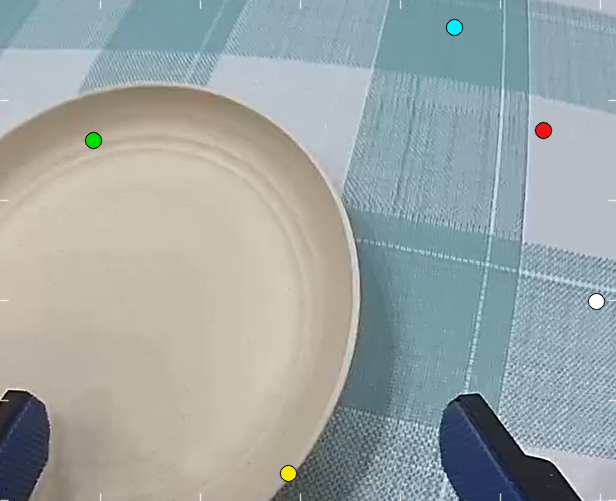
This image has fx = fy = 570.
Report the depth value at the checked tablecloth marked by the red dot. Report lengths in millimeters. 232
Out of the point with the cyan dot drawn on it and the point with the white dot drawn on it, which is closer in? point with the white dot drawn on it
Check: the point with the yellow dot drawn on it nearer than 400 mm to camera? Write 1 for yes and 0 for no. 1
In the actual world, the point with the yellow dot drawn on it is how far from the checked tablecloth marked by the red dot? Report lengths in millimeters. 177
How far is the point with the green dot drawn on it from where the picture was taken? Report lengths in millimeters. 241
